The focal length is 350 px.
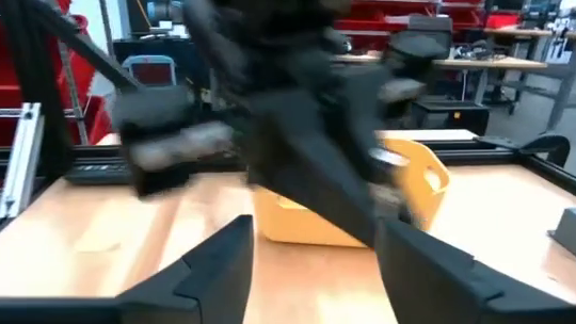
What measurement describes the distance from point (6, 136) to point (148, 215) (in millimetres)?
1195

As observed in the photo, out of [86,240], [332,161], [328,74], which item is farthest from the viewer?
[86,240]

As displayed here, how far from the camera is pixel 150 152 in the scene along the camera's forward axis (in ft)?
0.500

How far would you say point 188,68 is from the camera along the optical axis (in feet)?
7.495

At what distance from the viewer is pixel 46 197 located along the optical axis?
43.2cm

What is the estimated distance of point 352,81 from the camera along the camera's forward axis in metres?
0.171

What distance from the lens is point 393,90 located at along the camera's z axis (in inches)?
8.54

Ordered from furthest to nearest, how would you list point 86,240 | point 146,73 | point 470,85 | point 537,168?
point 470,85 > point 146,73 > point 537,168 > point 86,240

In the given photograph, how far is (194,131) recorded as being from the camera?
162 mm

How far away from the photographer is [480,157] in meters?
0.567

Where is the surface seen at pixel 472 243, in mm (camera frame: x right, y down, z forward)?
(198, 88, 371)

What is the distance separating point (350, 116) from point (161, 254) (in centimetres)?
26.1

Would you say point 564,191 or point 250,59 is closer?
point 250,59

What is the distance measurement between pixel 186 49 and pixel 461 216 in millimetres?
2163

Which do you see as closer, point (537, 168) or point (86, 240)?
point (86, 240)

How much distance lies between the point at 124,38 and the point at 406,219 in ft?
7.997

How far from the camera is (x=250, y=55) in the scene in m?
0.172

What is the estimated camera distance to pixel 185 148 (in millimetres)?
160

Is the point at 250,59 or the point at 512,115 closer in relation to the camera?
the point at 250,59

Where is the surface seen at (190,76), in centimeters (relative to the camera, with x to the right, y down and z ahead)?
(-65.0, -57.1, 231.0)

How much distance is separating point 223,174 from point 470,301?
46.8 centimetres

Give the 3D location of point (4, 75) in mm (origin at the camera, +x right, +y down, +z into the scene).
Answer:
(-1003, -308, 1214)

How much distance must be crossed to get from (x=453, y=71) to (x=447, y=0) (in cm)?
81.6
